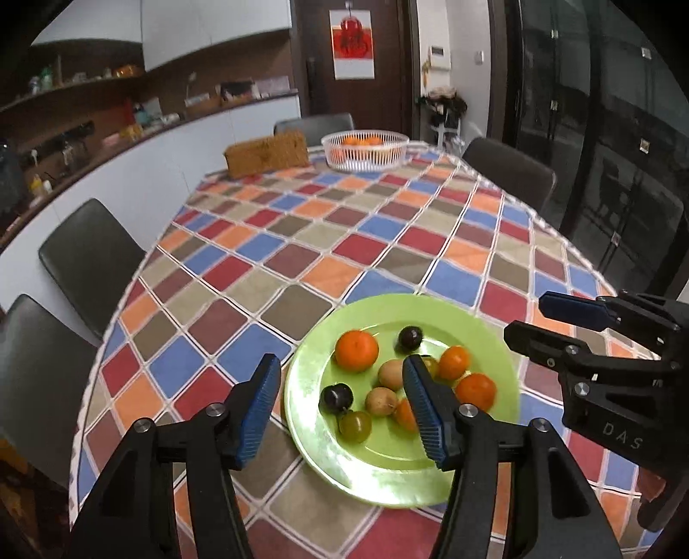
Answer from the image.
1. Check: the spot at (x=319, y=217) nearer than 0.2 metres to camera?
No.
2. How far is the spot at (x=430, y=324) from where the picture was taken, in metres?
0.273 metres.
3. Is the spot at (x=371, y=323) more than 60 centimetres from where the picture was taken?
No.
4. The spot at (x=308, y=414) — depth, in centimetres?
20.8 centimetres.
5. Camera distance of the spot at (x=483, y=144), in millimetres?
640 millimetres.
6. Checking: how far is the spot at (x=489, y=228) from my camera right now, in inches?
17.0 inches.
